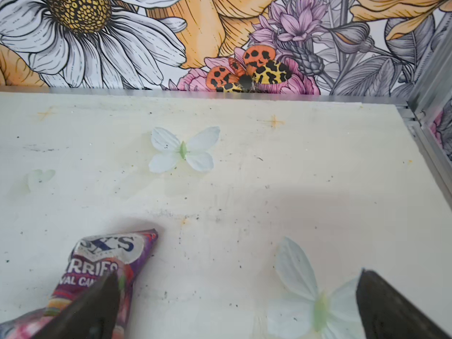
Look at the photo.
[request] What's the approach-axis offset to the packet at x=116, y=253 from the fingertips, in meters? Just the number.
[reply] 0.082
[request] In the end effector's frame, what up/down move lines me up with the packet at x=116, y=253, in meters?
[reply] down 0.077
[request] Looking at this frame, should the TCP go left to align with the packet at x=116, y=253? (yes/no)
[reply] yes
